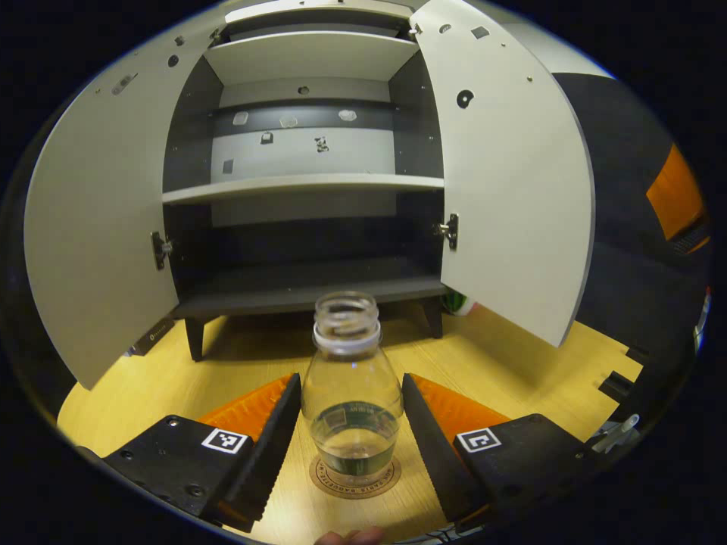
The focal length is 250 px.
Q: The bottle at [353, 393] closer than 40 mm to the lens? True or false?
A: false
Q: What's the distance from my viewpoint to the wooden table at [535, 364], in mm? Roughly is fine.
A: about 338 mm
Q: Tell me which of the point at [341, 438] and the point at [366, 146] is more distant from the lens.
A: the point at [366, 146]
